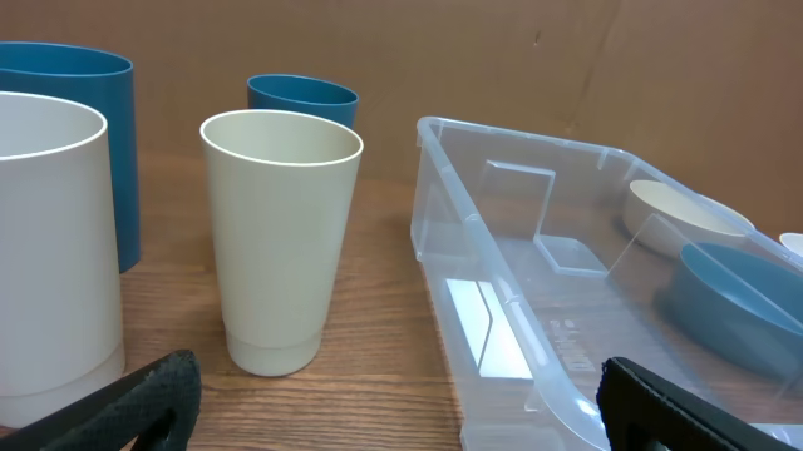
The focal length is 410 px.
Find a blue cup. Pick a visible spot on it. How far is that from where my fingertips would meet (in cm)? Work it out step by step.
Where the fingertips would meet: pixel (399, 371), depth ≈ 9.5 cm
Blue cup: pixel (308, 88), depth ≈ 35.5 cm
Ahead = object depth - fingertip depth = 35.5 - 9.5 = 26.0 cm
Right of the fingertips ≈ -8.2 cm
Down from the fingertips ≈ -15.5 cm
Straight-line distance = √(ahead² + right² + down²) = √(26.0² + (-8.2)² + (-15.5)²) = 31.4 cm
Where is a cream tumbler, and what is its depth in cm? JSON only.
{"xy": [271, 249], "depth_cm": 22.3}
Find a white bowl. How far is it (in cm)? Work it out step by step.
Location: (654, 199)
Edge pixels: (674, 257), (693, 200)
Size in the image = √((693 - 674)² + (257 - 200)²) = 60 px
Real size ≈ 6.0 cm
Distance = focal length × real size / size in the image = 410 × 6.0 / 60 = 41.0 cm
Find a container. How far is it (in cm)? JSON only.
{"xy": [553, 288], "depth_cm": 44.6}
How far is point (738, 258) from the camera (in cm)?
34.9
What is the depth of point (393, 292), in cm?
39.5
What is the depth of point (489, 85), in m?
0.572
